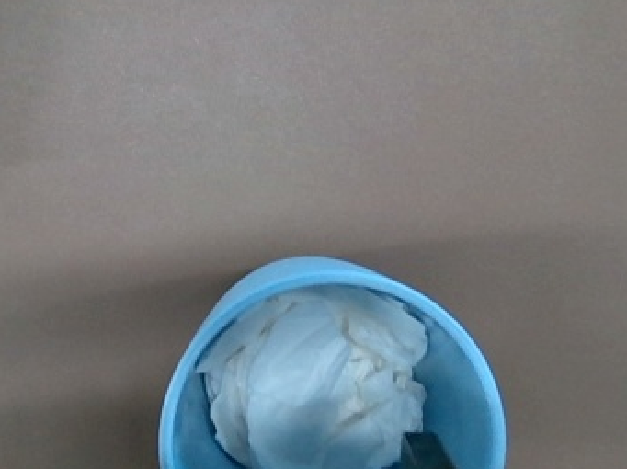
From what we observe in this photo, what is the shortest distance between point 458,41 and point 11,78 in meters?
0.165

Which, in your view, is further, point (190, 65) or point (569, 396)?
point (569, 396)

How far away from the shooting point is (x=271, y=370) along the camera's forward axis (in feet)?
0.693

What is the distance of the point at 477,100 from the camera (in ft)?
0.874

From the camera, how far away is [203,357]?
0.680 ft

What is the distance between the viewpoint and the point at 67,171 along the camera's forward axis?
0.828 ft

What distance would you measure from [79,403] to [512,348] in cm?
16.1

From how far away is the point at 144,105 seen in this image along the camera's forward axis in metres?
0.253

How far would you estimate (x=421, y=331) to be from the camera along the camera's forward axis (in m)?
0.206

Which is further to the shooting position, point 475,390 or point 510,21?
point 510,21

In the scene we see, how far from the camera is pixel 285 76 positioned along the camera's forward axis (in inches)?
10.16

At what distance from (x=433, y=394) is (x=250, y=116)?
0.376ft

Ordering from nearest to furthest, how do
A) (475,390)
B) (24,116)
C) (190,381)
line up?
1. (475,390)
2. (190,381)
3. (24,116)

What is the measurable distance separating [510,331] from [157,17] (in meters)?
0.174

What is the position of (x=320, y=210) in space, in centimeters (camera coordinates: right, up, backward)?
(0.2, 0.9, -26.4)

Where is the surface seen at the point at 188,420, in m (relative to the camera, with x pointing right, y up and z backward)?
(-0.035, -0.052, -0.200)

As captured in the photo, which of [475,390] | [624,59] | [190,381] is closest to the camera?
[475,390]

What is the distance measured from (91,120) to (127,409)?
107 millimetres

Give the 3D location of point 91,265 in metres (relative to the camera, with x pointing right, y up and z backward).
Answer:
(-0.082, -0.012, -0.256)

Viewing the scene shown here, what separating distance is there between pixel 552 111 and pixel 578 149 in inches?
0.68

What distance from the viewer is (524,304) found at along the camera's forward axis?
0.903 ft

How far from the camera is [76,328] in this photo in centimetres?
25.8

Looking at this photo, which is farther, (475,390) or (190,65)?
(190,65)
